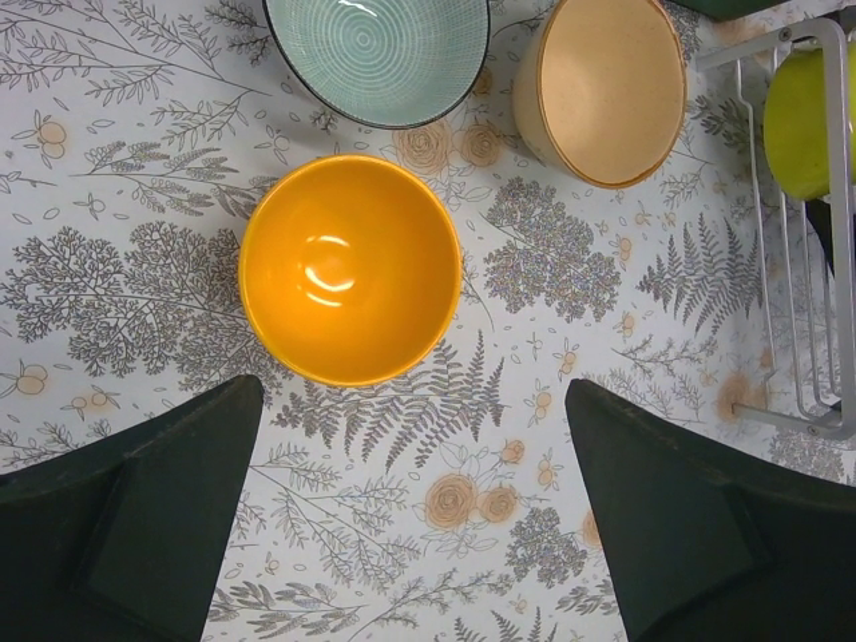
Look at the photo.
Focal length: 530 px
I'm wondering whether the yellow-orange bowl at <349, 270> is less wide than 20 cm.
Yes.

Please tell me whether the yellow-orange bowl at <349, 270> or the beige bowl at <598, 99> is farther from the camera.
beige bowl

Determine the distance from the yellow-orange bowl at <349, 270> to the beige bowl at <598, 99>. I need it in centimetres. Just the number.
20.8

